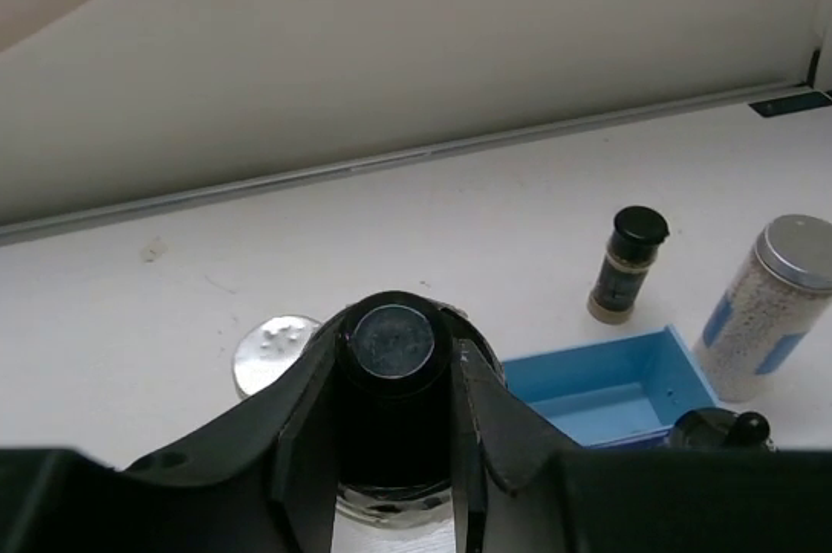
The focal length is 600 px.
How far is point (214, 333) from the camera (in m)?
0.516
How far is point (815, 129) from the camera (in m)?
0.710
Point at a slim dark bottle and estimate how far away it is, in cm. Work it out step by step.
Position in the image: (640, 232)
Edge pixels: (605, 255), (645, 274)
Size in the image = sqrt((645 - 605)^2 + (274 - 255)^2) = 44 px
True size: about 3.5 cm
Depth = focal length * true size / size in the image = 600 * 3.5 / 44 = 47.7 cm
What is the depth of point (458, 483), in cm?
11.0
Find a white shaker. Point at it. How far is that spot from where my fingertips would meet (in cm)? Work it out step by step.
Where the fingertips would meet: pixel (398, 351), depth: about 14.9 cm
White shaker: pixel (803, 258), depth: about 37.1 cm
Ahead = object depth - fingertip depth = 37.1 - 14.9 = 22.2 cm
Right of the fingertips: about 24.5 cm
Down from the fingertips: about -3.2 cm
Distance = sqrt(ahead^2 + right^2 + down^2) = sqrt(22.2^2 + 24.5^2 + (-3.2)^2) = 33.2 cm
